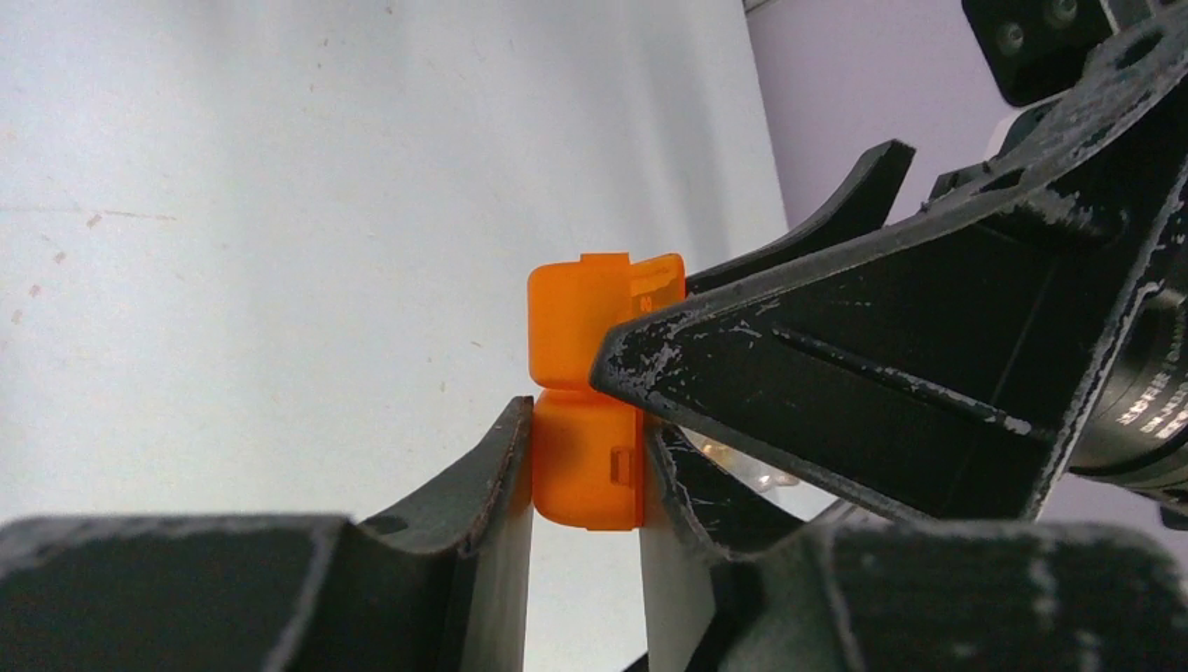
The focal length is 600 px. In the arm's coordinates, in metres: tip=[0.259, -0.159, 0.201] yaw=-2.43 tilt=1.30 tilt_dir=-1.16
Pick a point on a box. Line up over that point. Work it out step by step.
Box: at (596, 406)
Where the gripper would land: (591, 413)
Error right in the image ≈ -0.017 m
Error up in the image ≈ -0.003 m
Image right, in the arm's axes = (cos(yaw), sin(yaw)) = (cos(-2.43), sin(-2.43)) = (-0.757, -0.653)
Image up, in the arm's axes = (-sin(yaw), cos(yaw)) = (0.653, -0.757)
Move = error right × image right + error up × image up = -0.017 × (-0.757, -0.653) + (-0.003) × (0.653, -0.757) = (0.011, 0.013) m
New position = tip + move = (0.259, -0.159) + (0.011, 0.013) = (0.270, -0.146) m
Length of the move = √(0.011² + 0.013²) = 0.017 m
Lined up before the move (within 0.02 m)? 0.017 < 0.02, so yes
